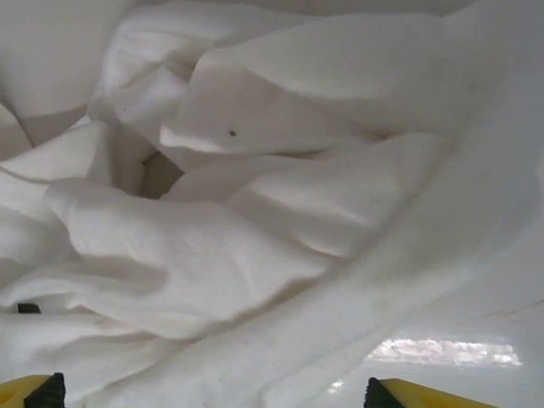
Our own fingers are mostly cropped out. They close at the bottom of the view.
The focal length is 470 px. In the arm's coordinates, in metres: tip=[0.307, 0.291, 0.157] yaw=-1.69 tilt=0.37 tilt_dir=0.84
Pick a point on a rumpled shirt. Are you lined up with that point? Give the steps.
Rumpled shirt: at (189, 245)
Going straight down, the gripper lands at: (265, 306)
Gap right in the picture ≈ -0.024 m
Gap up in the picture ≈ 0.016 m
Picture right, in the arm's axes = (cos(yaw), sin(yaw)) = (cos(-1.69), sin(-1.69)) = (-0.119, -0.993)
Picture up, in the arm's axes = (-sin(yaw), cos(yaw)) = (0.993, -0.119)
Move = gap right × picture right + gap up × picture up = -0.024 × (-0.119, -0.993) + 0.016 × (0.993, -0.119) = (0.019, 0.022) m
New position = tip + move = (0.307, 0.291) + (0.019, 0.022) = (0.326, 0.313) m
Length of the move = √(0.019² + 0.022²) = 0.029 m
Lined up (within 0.02 m)? 0.029 ≥ 0.02, so no
